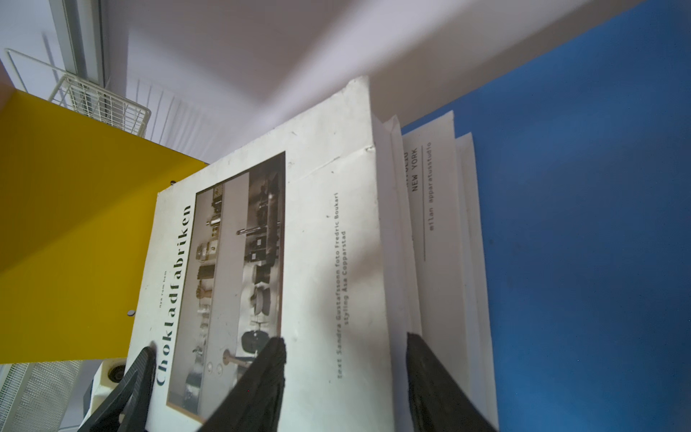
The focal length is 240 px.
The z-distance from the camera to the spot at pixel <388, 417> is nine centimetres.
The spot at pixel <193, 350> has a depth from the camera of seventeen centimetres.
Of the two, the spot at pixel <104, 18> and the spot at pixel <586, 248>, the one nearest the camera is the spot at pixel <586, 248>.
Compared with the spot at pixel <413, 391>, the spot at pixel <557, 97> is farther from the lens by four centimetres.
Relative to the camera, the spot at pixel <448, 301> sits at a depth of twelve centimetres.
